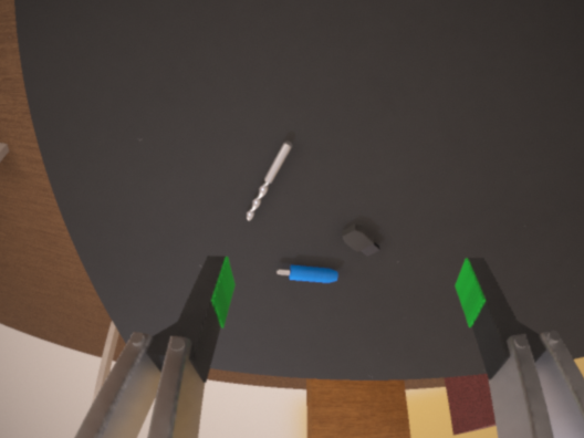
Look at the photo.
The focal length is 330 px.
Seen from the camera, the plug located at (309, 273) lies at a depth of 262 mm.
Seen from the camera, the spot at pixel (8, 171) lies at a depth of 1347 mm.
Seen from the camera, the spot at pixel (288, 230) lies at a depth of 237 mm.
Seen from the camera, the spot at pixel (385, 256) lies at a depth of 259 mm.
Seen from the camera, the spot at pixel (387, 351) lies at a depth of 435 mm.
Seen from the camera, the spot at pixel (386, 284) lies at a depth of 293 mm.
Along the camera's viewing axis, the spot at pixel (106, 227) is 240 mm out.
From the look of it, the spot at pixel (334, 387) is 2229 mm from the camera.
